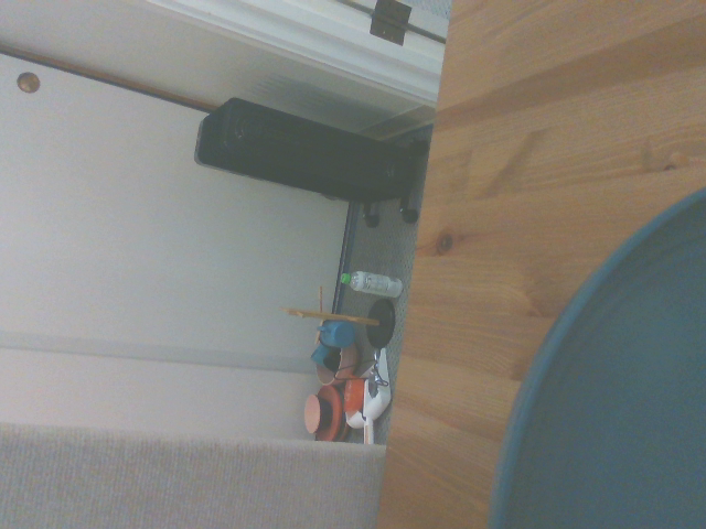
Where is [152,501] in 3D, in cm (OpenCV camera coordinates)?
(-16.0, 18.7, 54.8)

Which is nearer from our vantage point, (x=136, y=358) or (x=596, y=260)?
(x=596, y=260)

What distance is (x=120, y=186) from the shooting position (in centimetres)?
208.8

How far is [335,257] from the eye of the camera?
2.428 metres

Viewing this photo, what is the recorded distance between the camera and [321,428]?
7.310 ft

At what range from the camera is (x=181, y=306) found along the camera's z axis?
217.0cm

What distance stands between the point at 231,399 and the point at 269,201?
68.9cm

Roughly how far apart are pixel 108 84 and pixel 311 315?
951 mm

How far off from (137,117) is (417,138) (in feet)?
2.916

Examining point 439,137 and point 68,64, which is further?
point 68,64

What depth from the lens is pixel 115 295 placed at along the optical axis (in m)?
2.078

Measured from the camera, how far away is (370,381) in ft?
6.739

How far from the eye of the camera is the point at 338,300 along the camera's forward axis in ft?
7.939

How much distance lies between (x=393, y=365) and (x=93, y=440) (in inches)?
59.93

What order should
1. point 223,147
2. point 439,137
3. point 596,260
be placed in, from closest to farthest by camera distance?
1. point 596,260
2. point 439,137
3. point 223,147

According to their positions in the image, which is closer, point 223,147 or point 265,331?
point 223,147

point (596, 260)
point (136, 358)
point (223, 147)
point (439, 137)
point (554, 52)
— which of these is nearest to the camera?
point (596, 260)

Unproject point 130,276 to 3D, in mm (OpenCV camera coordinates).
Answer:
(-686, 11, 2099)

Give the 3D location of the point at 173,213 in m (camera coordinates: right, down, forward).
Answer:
(-0.568, -0.191, 2.159)

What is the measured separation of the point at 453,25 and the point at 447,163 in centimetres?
14.0

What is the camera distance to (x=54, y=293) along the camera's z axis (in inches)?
78.92

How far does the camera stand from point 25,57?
1.970 meters

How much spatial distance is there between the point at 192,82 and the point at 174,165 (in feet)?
0.941
